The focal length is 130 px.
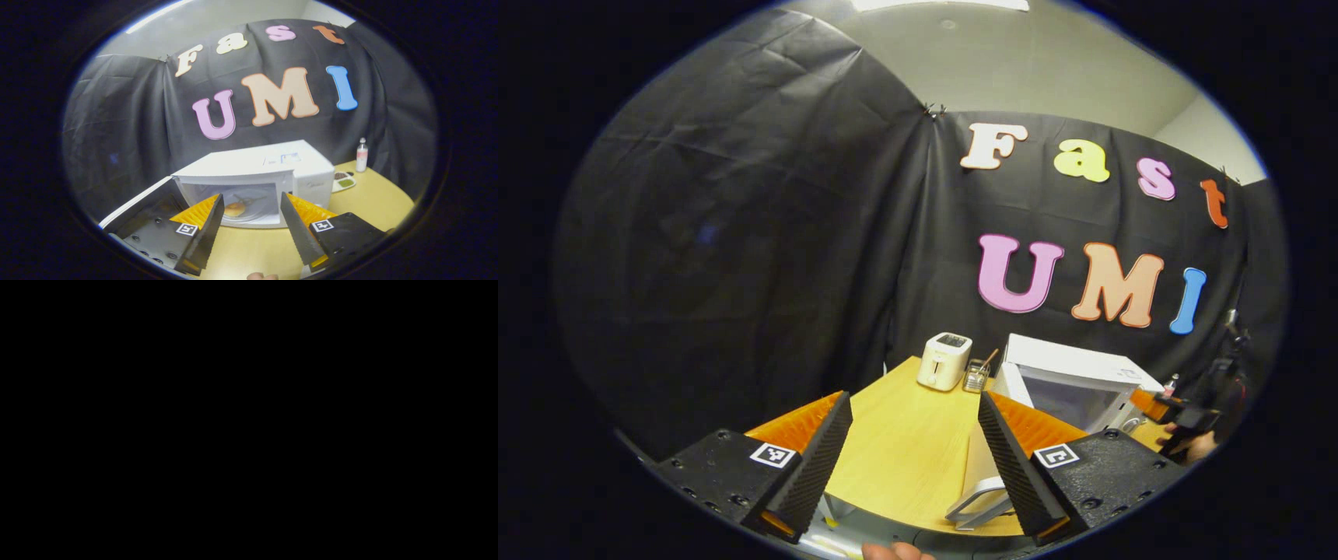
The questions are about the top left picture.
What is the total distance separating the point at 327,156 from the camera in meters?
0.610

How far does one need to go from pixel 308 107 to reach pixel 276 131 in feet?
0.732

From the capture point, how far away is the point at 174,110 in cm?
70.5

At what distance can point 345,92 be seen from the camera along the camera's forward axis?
0.499 m

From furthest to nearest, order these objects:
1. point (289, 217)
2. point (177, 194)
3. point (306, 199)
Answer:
point (177, 194) → point (306, 199) → point (289, 217)

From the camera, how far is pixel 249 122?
65.8cm

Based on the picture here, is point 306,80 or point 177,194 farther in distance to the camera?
point 306,80

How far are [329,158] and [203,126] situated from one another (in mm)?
767

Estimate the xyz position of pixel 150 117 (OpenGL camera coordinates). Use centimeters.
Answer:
(-77.4, 22.2, -72.2)

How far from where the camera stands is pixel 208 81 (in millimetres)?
647

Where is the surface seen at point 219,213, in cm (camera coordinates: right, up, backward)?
(-3.2, -8.6, -11.1)

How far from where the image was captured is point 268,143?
2.167ft

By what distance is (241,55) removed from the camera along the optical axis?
0.585 meters

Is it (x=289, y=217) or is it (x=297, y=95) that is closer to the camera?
(x=289, y=217)

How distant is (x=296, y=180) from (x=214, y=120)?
59.4cm

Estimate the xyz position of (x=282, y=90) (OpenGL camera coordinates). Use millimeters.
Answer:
(171, 314, -585)

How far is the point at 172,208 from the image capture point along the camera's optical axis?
0.241 meters

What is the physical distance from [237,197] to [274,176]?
0.296 metres

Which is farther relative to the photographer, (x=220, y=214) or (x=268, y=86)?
(x=268, y=86)

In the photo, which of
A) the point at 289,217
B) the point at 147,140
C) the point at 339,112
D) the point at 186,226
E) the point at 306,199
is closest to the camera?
the point at 186,226

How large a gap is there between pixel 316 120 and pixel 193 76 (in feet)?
2.685

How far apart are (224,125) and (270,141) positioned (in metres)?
0.269

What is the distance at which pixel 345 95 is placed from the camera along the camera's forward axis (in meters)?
0.505
